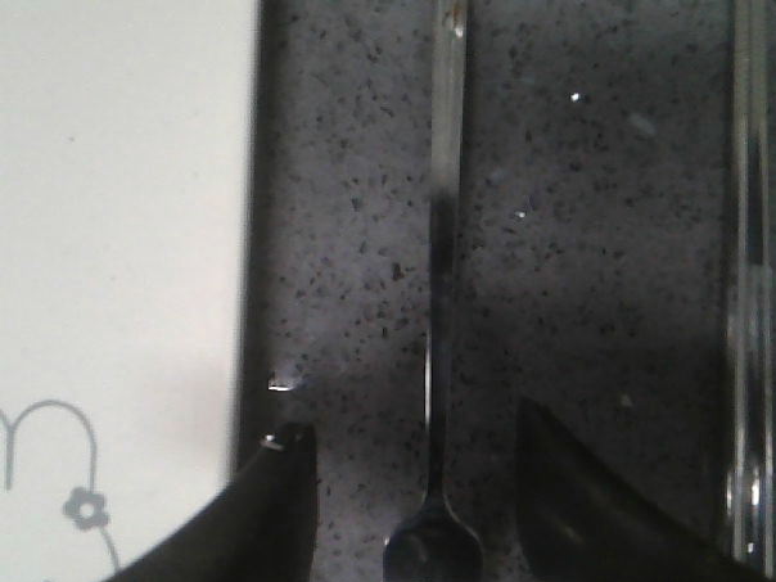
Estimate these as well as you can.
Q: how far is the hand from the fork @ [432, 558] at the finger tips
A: Around 5 centimeters, I'd say.
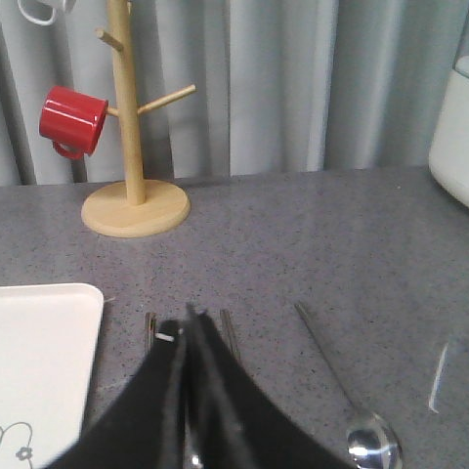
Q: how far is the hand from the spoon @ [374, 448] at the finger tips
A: Around 30 centimeters, I'd say.
